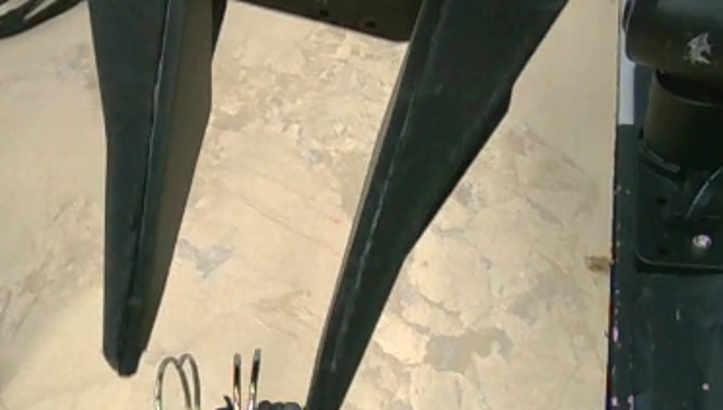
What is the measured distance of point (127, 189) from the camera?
120 mm

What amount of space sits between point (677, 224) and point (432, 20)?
429 millimetres

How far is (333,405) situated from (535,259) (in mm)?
394

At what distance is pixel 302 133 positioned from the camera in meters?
0.620

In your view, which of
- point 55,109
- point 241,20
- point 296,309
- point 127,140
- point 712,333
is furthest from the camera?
point 241,20

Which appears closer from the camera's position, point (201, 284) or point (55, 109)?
point (201, 284)

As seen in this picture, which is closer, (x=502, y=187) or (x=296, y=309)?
(x=296, y=309)

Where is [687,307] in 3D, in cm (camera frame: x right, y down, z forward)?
(17.9, 5.7, 46.9)

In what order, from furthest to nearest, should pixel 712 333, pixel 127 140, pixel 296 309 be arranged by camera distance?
pixel 296 309 → pixel 712 333 → pixel 127 140

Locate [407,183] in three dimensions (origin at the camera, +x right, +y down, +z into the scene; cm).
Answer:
(0.6, -0.3, 11.9)

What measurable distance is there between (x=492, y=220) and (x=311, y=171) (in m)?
0.133

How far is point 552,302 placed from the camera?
0.487m

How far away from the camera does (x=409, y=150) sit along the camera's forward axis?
0.386 ft

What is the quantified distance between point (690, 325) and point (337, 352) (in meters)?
0.381

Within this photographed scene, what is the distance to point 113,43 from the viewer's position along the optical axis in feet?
0.374

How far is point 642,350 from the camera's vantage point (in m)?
0.454

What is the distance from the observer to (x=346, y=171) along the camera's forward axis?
58.5 centimetres

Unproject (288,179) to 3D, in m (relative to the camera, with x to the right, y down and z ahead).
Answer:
(-0.052, -0.017, 0.585)

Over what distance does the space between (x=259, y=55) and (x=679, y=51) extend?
35.2cm

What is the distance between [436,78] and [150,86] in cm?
3.9

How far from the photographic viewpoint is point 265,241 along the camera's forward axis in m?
0.546

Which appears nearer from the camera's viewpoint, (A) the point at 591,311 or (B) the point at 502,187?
(A) the point at 591,311

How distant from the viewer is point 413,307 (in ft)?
1.622
